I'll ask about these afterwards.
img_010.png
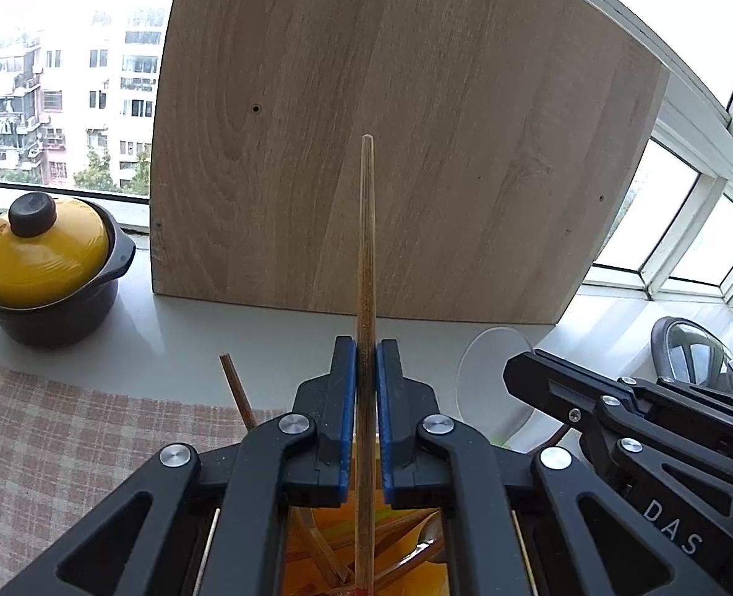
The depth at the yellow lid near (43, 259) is 232 mm.
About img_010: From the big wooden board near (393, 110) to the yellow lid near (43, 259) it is 332 mm.
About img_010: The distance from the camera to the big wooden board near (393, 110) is 302 mm.
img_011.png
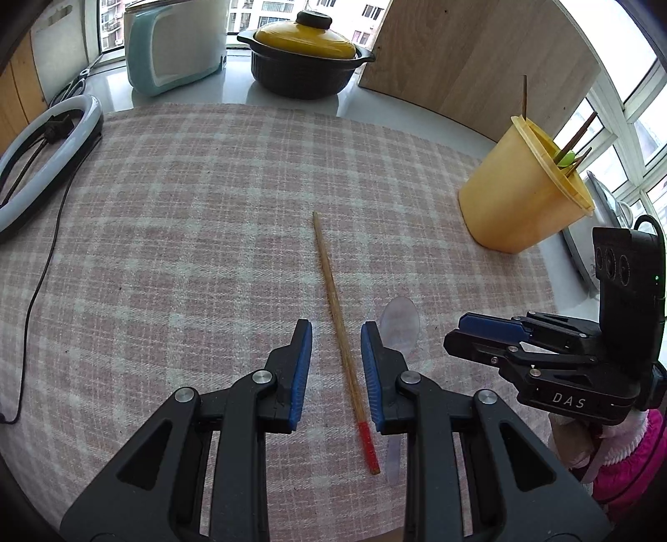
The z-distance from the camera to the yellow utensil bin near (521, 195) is 202 mm.
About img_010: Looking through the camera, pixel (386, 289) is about 427 mm away.
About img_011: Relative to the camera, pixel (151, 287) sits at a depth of 158 mm.
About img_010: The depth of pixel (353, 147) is 318 mm.
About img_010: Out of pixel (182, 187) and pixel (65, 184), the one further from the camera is pixel (65, 184).
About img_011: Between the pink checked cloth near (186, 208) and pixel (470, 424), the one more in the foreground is pixel (470, 424).
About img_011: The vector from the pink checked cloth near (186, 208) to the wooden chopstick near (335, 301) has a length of 149 mm.
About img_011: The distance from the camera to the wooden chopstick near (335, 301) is 195 mm.
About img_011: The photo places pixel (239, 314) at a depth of 173 mm.
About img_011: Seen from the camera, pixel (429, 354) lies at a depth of 202 mm.
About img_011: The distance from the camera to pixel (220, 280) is 178 mm.
